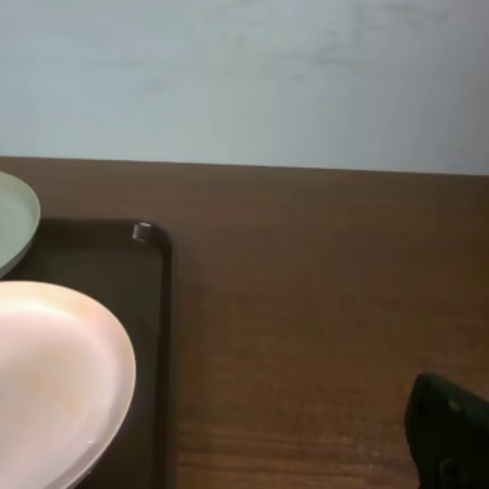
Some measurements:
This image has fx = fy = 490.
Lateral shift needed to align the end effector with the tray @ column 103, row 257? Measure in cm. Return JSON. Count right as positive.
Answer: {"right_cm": -6.4}
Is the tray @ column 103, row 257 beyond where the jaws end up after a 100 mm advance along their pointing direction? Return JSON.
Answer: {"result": true}
